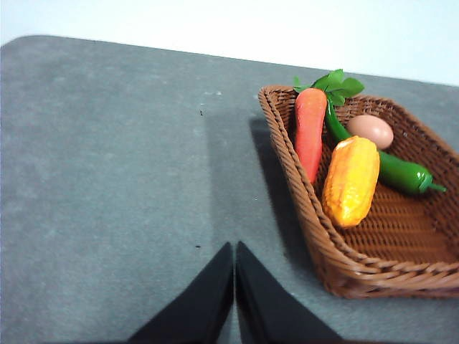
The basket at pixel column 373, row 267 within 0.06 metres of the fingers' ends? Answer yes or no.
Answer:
no
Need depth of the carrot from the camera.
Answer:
0.366 metres
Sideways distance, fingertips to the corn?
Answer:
0.100 metres right
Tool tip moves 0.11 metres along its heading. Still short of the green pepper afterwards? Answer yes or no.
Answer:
yes
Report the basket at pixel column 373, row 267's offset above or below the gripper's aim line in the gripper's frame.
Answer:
0.053 metres down
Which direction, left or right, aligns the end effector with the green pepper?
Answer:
right
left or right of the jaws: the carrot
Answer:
right
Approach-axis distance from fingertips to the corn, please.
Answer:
0.157 metres
